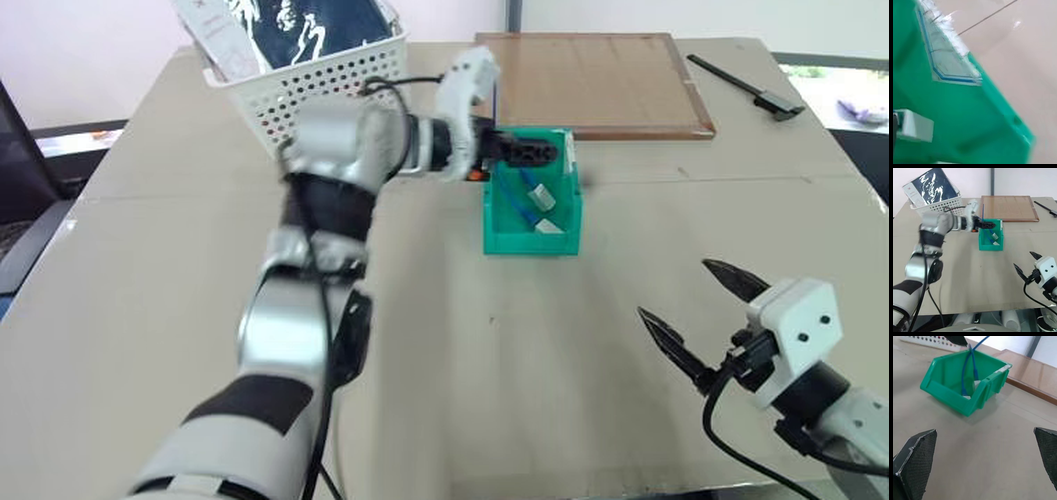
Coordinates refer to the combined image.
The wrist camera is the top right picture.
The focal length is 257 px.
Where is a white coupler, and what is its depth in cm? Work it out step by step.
Location: (916, 125)
Edges: (912, 140), (914, 113)
Span in the image = √((914 − 912)² + (140 − 113)²) = 27 px
True span ≈ 2.0 cm
Depth = focal length × true span / span in the image = 257 × 2.0 / 27 = 19.0 cm
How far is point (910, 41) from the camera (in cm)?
18.6
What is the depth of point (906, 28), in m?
0.18
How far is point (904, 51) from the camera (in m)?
0.19
